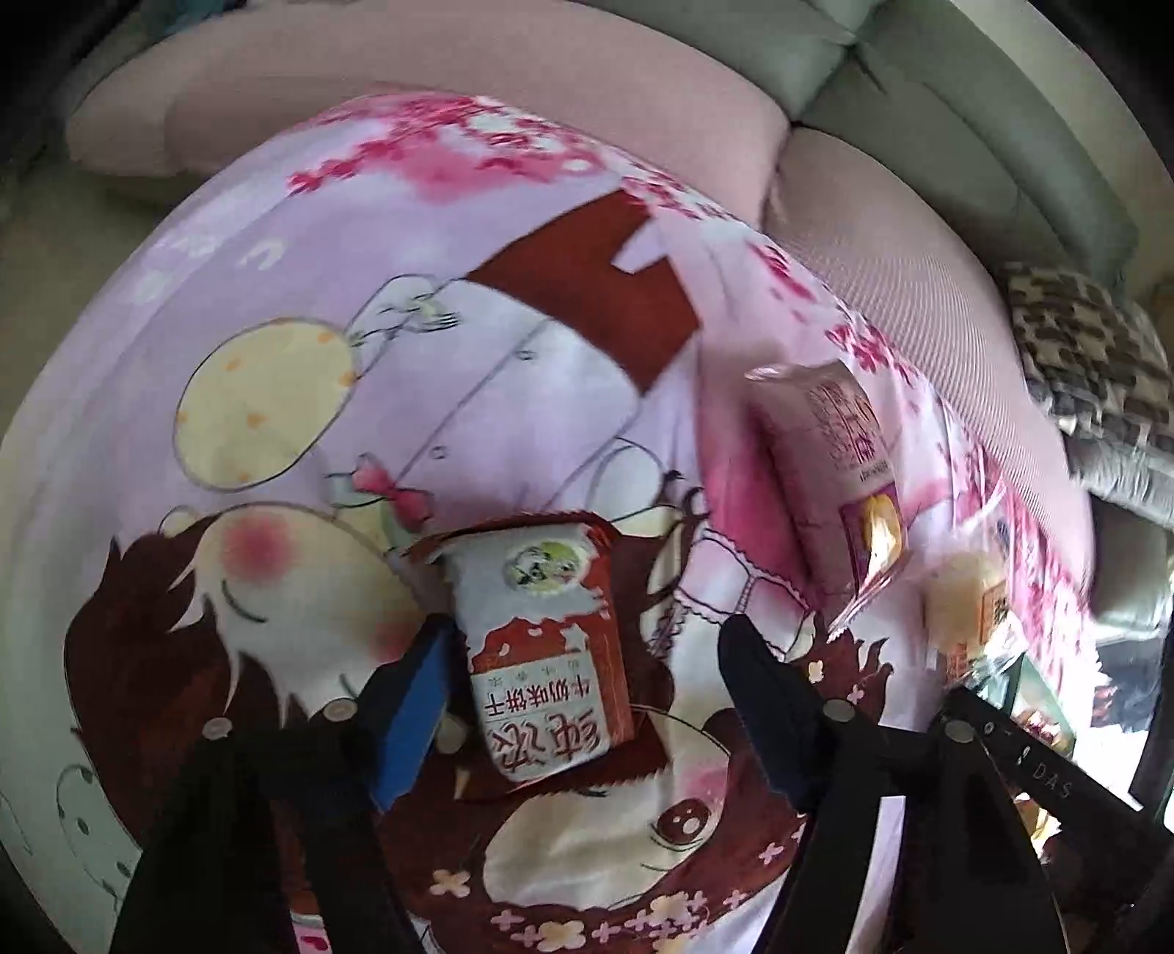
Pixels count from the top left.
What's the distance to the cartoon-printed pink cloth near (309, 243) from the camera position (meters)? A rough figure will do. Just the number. 0.13
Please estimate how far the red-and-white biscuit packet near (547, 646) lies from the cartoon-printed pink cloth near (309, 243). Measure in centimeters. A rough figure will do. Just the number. 17
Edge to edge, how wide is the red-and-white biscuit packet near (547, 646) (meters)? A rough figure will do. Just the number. 0.04
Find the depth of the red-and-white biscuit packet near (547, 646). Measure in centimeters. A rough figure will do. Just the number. 10
